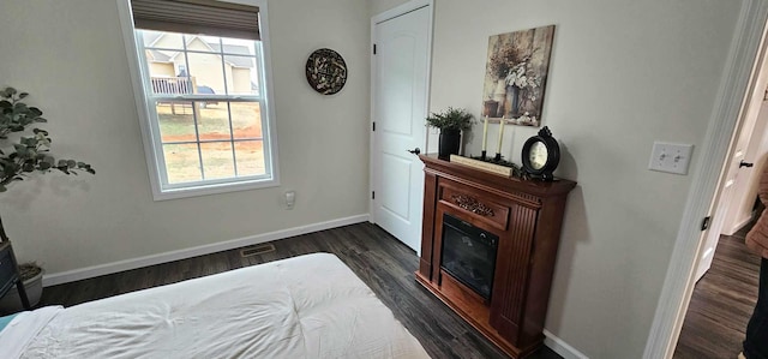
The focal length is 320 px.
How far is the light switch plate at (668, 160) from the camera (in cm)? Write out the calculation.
Edges: (650, 154), (690, 160)
Real span ≈ 16.2 cm
Span in pixels = sqrt((690 - 650)^2 + (160 - 154)^2) = 40 px
Distance from the camera = focal length * real span / span in pixels = 320 * 16.2 / 40 = 129.6 cm
